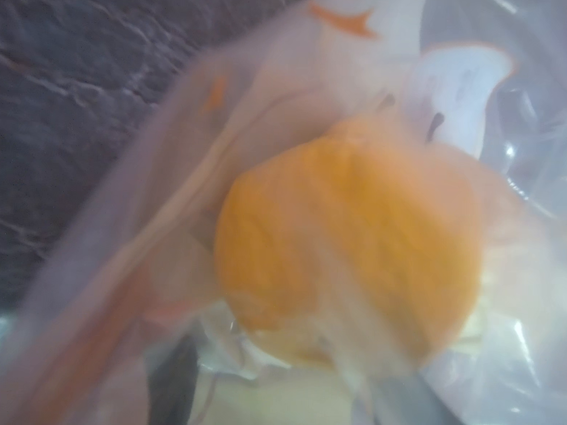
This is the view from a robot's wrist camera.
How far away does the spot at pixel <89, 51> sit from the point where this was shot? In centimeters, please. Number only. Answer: 6
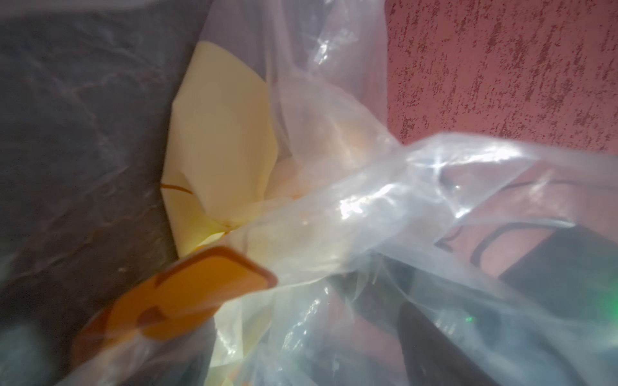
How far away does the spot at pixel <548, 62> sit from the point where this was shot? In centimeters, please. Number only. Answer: 38
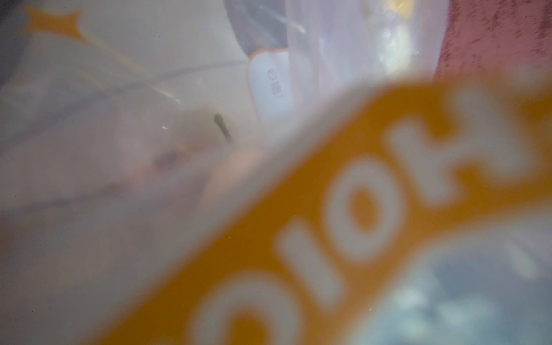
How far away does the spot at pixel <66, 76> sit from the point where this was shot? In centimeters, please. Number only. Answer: 7
